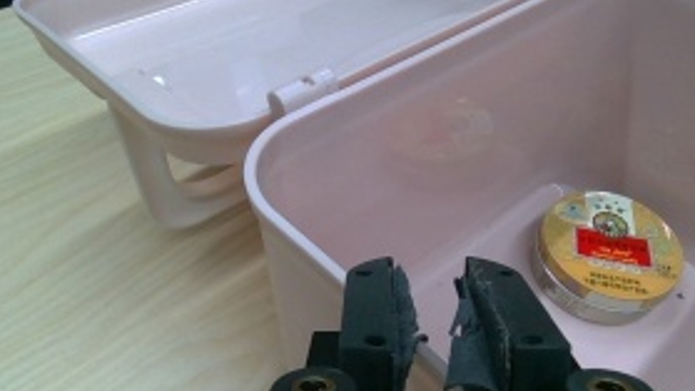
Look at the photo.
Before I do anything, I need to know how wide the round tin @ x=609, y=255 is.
6.8 centimetres
